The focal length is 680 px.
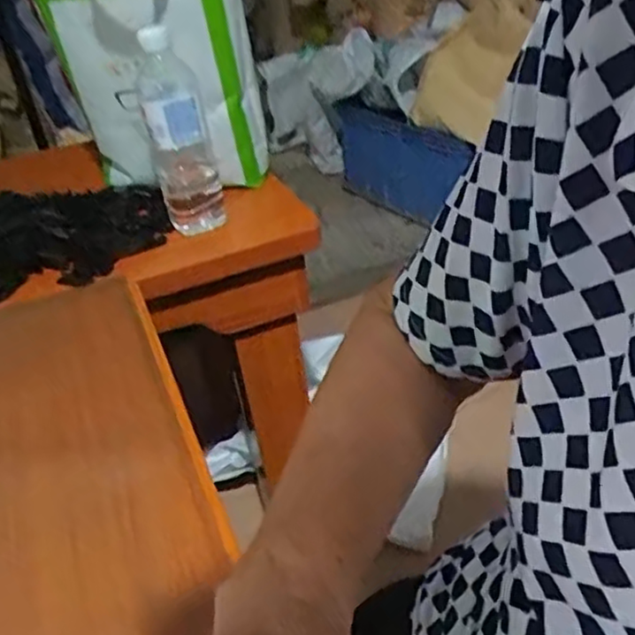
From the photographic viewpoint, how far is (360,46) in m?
2.275

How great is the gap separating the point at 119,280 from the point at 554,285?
1.726 ft

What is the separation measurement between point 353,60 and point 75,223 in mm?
1720

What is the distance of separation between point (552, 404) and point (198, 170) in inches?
21.56

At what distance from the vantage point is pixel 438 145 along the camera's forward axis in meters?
2.048

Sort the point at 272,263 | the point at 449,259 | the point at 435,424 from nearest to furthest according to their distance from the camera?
the point at 449,259, the point at 435,424, the point at 272,263

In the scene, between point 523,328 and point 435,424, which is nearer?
point 523,328

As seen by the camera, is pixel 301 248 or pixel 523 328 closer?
pixel 523 328

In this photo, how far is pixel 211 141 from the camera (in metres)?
0.760

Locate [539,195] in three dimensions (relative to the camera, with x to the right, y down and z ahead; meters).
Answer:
(0.089, -0.049, 0.270)

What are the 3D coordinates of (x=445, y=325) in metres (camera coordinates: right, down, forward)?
(0.065, 0.004, 0.344)

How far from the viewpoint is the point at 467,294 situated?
0.329 metres

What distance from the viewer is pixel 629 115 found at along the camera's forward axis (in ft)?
0.738

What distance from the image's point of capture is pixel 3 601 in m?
0.381

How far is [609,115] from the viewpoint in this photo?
0.776 ft

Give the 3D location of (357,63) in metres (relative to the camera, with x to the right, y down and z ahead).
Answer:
(0.135, -0.855, 2.274)

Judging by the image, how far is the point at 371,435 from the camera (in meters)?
0.342

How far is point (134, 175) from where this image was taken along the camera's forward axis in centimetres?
89.3

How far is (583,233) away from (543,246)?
22 mm

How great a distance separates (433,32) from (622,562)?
2776mm

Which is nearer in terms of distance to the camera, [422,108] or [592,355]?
[592,355]

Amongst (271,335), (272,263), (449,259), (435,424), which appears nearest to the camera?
(449,259)

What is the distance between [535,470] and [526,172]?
0.127 metres
